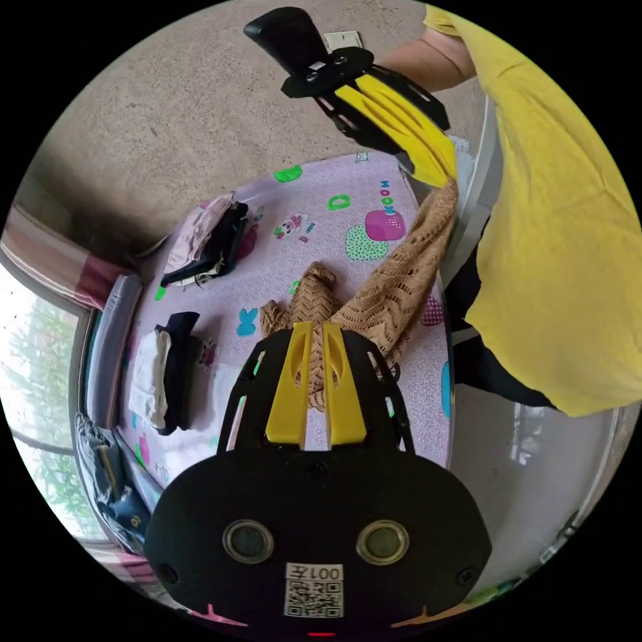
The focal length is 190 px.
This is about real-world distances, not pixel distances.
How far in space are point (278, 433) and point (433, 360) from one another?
41.4 cm

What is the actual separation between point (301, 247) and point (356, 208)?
0.240 metres

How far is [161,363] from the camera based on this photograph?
46.6cm

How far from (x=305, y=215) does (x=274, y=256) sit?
20.9 centimetres

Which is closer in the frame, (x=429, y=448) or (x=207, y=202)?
(x=429, y=448)

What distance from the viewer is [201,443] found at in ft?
1.557

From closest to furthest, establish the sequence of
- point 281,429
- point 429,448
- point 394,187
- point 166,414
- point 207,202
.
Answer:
point 281,429, point 429,448, point 166,414, point 394,187, point 207,202

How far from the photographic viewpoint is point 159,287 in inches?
32.79

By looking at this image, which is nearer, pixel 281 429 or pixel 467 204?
pixel 281 429

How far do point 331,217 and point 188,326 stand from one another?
0.616 metres

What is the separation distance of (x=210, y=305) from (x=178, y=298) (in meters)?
0.274

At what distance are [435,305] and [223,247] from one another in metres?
0.709

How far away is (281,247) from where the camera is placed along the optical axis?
2.032ft

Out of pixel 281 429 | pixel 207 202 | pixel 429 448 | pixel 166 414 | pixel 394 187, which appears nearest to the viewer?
pixel 281 429

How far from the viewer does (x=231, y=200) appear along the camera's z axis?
60.5cm

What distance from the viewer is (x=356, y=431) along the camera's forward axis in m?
0.064

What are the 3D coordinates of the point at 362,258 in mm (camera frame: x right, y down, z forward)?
(110, -193, 511)

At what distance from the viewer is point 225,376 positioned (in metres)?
0.522

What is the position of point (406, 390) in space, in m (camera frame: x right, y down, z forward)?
(0.182, 0.140, 0.378)

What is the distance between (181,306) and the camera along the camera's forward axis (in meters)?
0.700

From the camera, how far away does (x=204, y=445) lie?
0.470 meters

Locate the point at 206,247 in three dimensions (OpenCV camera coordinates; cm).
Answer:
(-39.7, -26.8, 53.3)
